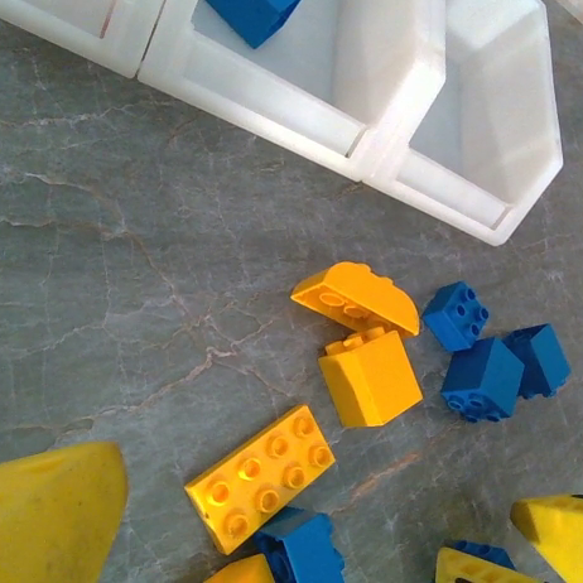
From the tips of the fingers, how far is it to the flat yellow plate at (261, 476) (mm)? 137 mm.
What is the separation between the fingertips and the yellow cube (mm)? 144 mm in a straight line.
